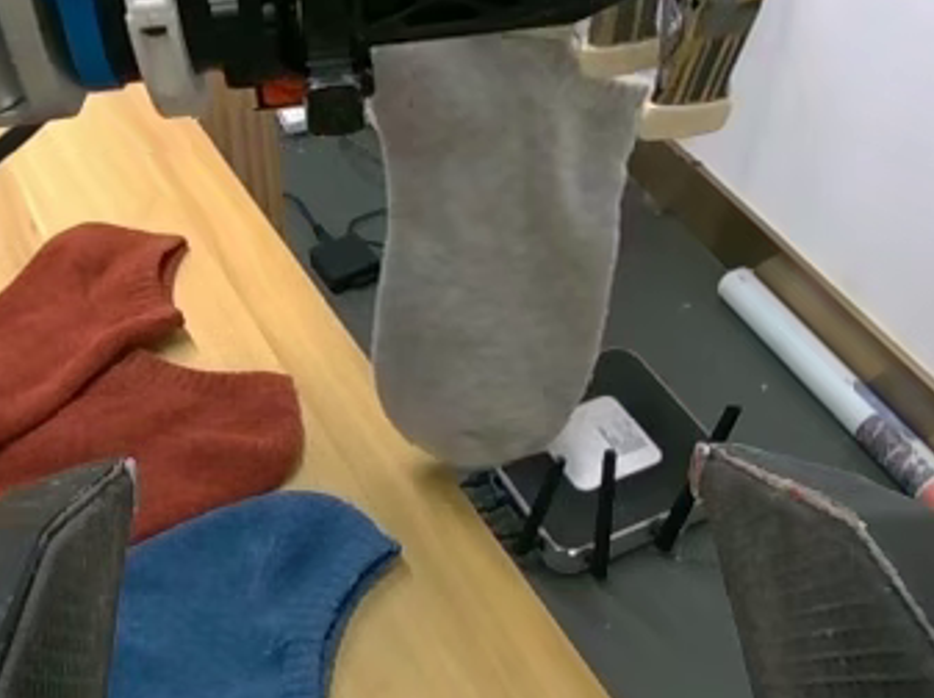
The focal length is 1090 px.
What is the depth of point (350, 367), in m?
0.47
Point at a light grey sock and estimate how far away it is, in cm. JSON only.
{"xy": [505, 145], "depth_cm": 31.4}
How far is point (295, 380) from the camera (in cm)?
46.5
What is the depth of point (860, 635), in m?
0.07
